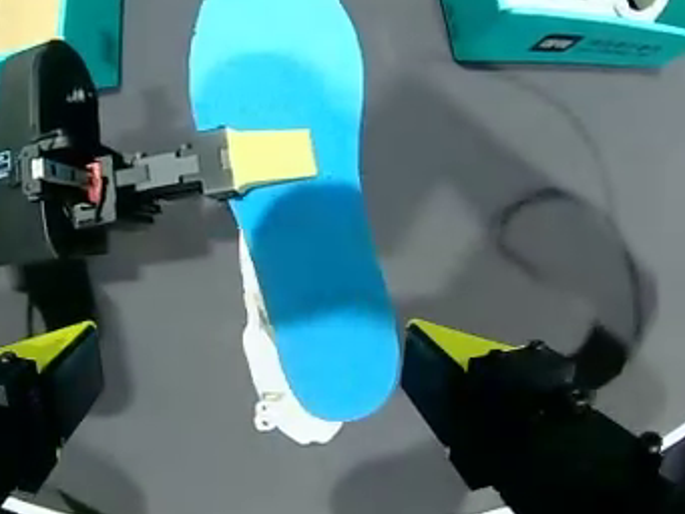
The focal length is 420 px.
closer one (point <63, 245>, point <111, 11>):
point <63, 245>
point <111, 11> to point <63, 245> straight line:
378 mm
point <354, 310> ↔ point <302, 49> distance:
129 mm
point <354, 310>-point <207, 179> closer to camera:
point <207, 179>
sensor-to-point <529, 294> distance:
490 mm
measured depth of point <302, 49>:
191 mm
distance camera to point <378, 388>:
210 mm
